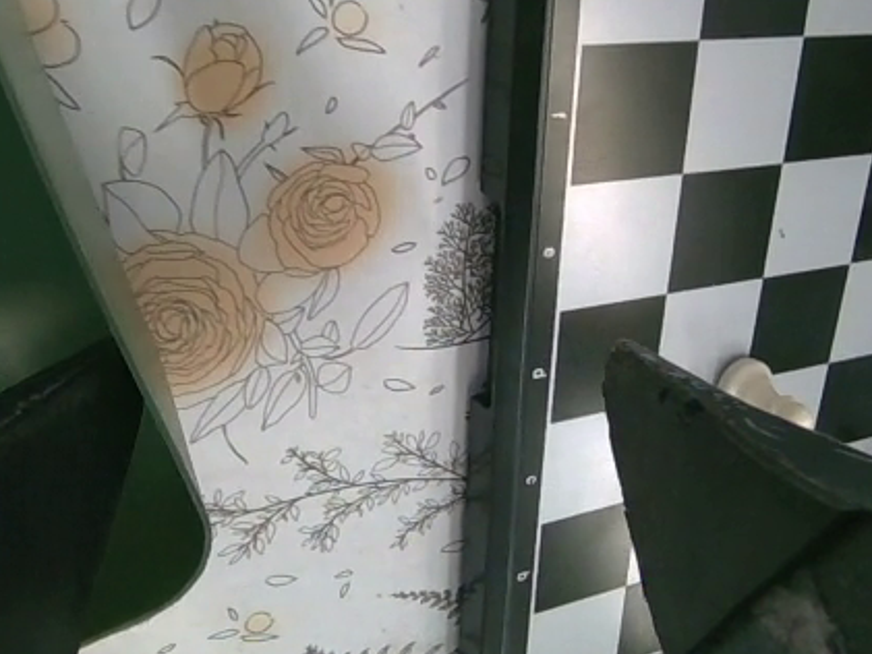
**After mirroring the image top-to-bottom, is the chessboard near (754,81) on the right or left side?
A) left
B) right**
B) right

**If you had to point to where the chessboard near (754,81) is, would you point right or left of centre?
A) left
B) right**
B) right

